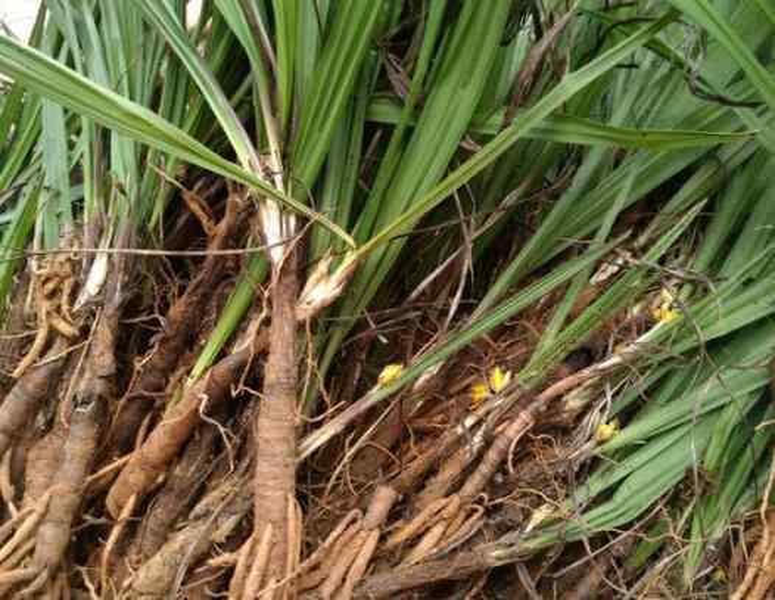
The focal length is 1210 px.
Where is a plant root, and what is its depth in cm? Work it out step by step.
Position in the image: (277, 428)
Edges: (274, 593), (292, 251)
Apparent size = sqrt((292 - 274)^2 + (593 - 251)^2) = 342 px
Actual size: about 11.5 cm
Depth = focal length * actual size / apparent size = 1210 * 11.5 / 342 = 40.7 cm
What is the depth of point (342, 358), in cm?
45.4
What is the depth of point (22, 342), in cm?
47.0
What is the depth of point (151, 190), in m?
0.452
